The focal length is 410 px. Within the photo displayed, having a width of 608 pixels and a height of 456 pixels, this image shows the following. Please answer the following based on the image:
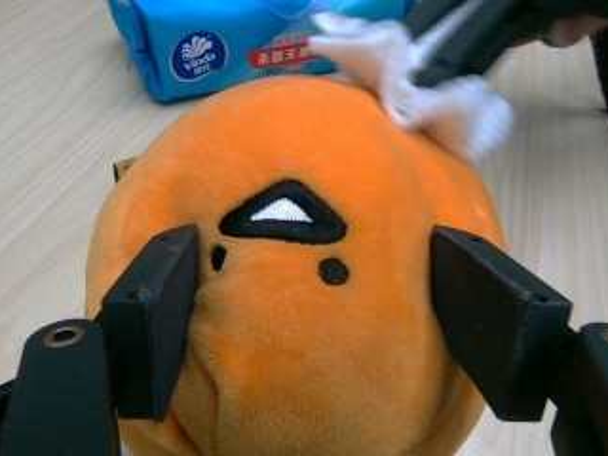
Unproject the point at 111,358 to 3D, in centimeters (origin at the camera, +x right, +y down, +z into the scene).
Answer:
(-3.1, 2.1, 6.3)

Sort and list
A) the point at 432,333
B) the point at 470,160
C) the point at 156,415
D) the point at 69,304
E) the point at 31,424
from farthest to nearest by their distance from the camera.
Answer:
the point at 69,304 > the point at 470,160 > the point at 432,333 > the point at 156,415 > the point at 31,424

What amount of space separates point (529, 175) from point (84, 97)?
0.937 feet

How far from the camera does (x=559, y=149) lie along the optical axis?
10.18 inches

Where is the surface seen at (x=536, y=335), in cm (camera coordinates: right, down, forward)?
(3.8, 1.8, 7.0)

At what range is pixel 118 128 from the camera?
0.253 metres

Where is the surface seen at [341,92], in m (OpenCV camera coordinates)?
(0.009, -0.035, 0.108)

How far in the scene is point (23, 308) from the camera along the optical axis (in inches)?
6.66

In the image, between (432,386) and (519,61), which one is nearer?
(432,386)

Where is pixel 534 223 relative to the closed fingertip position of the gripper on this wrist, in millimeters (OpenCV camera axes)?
(115, -10, 103)

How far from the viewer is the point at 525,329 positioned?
69 mm

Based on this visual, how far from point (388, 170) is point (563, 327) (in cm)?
4.5

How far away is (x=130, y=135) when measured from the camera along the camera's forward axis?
0.816 ft

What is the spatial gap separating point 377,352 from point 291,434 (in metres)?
0.023

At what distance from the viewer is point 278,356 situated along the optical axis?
0.083 meters

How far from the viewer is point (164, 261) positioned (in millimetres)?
75

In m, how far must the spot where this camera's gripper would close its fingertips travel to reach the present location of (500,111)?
0.074

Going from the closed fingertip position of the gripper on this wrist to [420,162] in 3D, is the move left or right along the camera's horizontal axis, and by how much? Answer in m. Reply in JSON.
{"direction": "right", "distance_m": 0.026}

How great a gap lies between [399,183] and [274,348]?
0.046 meters

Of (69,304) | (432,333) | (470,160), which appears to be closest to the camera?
(432,333)

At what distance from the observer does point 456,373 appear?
0.091 m

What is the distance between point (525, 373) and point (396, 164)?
0.162ft

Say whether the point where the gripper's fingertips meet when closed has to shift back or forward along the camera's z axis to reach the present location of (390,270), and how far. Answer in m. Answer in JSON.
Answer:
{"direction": "back", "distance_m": 0.024}

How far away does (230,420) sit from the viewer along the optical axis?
80 mm

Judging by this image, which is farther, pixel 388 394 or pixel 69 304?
pixel 69 304

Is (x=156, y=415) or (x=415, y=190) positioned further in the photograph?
(x=415, y=190)
